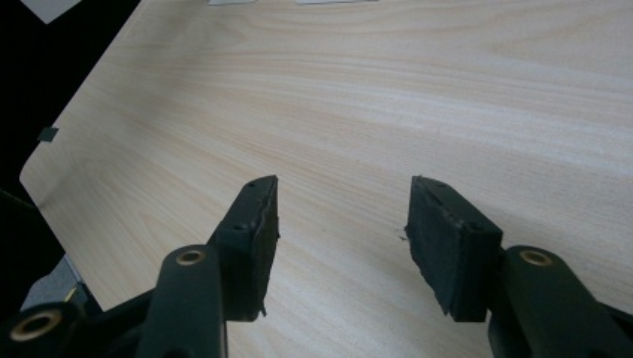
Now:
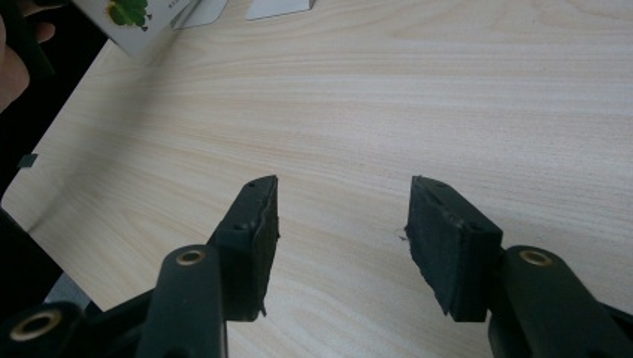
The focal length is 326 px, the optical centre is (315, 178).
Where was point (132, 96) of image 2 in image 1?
[158, 77]
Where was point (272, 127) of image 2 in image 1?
[319, 145]
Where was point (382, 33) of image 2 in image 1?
[472, 44]
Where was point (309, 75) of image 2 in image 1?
[370, 85]
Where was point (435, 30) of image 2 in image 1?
[549, 49]
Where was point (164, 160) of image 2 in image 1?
[189, 161]
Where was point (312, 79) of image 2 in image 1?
[374, 91]
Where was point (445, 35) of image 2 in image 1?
[565, 57]
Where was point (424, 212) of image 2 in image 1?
on the gripper
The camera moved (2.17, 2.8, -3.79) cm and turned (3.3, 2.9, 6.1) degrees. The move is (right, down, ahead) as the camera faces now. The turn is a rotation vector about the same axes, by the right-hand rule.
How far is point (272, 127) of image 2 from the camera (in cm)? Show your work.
Match in image 1: (319, 145)
Lens distortion: small
With the camera's turn undone = (319, 145) rotated by (-3.3, -2.9, -6.1) degrees = (300, 164)
Shift in y = 164 - 127 = 37 px
Pixels from centre = 164 - 178 = -14 px
Depth = (focal length * move down - pixels from centre * move ahead) / shift = (326 * 2.8 - (-14) * (-3.79)) / 37 = (912.8 - 53.06) / 37 = 859.74 / 37 = 23.2 cm
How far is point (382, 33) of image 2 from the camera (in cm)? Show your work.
Match in image 1: (472, 44)
Lens distortion: small
With the camera's turn undone = (472, 44) rotated by (-3.3, -2.9, -6.1) degrees = (436, 54)
Shift in x = 436 - 382 = 54 px
Pixels from centre = 436 - 315 = 121 px
Depth = (focal length * move right - pixels from centre * move ahead) / shift = (326 * 2.17 - 121 * (-3.79)) / 54 = (707.42 - (-458.59)) / 54 = 1166.01 / 54 = 21.6 cm
